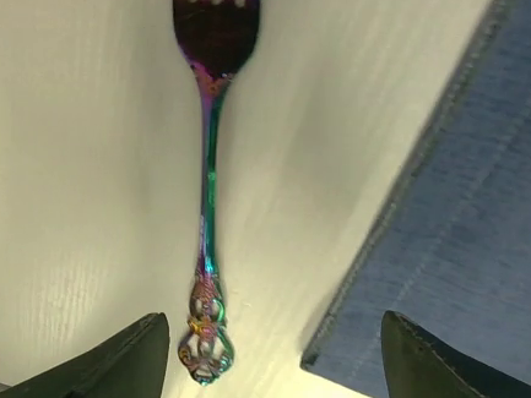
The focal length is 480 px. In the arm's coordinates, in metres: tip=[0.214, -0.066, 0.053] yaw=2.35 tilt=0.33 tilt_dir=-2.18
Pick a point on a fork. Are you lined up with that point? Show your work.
Fork: pixel (218, 15)
Spot straight below the gripper: (280, 258)
Gap right in the picture ≈ -0.017 m
Gap up in the picture ≈ 0.085 m
Picture right, in the arm's axes = (cos(yaw), sin(yaw)) = (cos(2.35), sin(2.35)) = (-0.703, 0.711)
Picture up, in the arm's axes = (-sin(yaw), cos(yaw)) = (-0.711, -0.703)
Move = gap right · picture right + gap up · picture up = -0.017 · (-0.703, 0.711) + 0.085 · (-0.711, -0.703) = (-0.048, -0.072) m
Target = tip + move = (0.214, -0.066) + (-0.048, -0.072) = (0.166, -0.138) m
Distance to move = √((-0.048)² + (-0.072)²) = 0.087 m
Lined up (within 0.02 m)? 0.087 ≥ 0.02, so no
